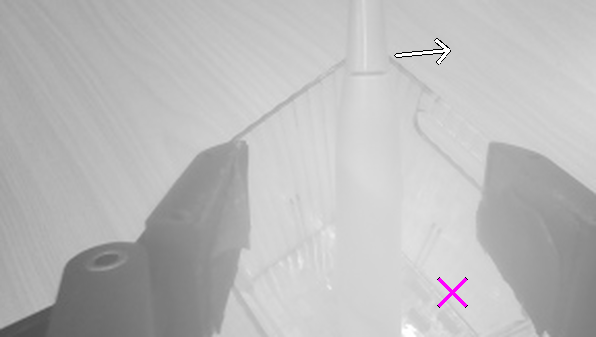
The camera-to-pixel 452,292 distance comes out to 9 inches.
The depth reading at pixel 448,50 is 12 inches.
